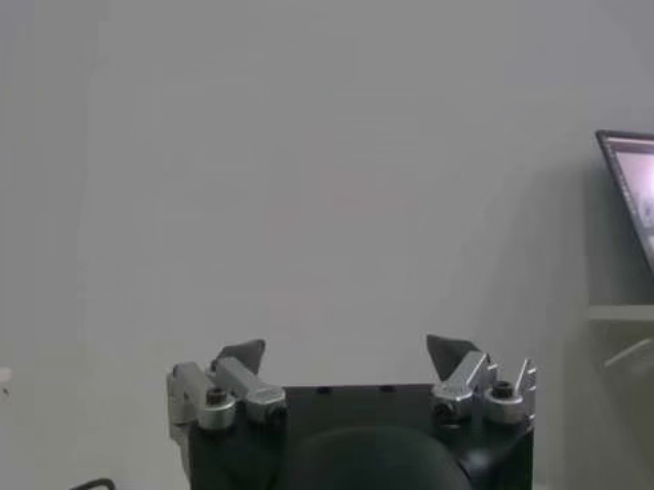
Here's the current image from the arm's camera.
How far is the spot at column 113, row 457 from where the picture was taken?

51.2 cm

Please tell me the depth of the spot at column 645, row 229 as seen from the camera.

60.2 cm

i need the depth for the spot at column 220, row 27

61.0 cm

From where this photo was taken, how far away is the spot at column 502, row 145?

67.2 cm

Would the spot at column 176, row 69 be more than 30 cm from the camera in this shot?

yes

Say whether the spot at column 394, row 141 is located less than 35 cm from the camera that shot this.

no

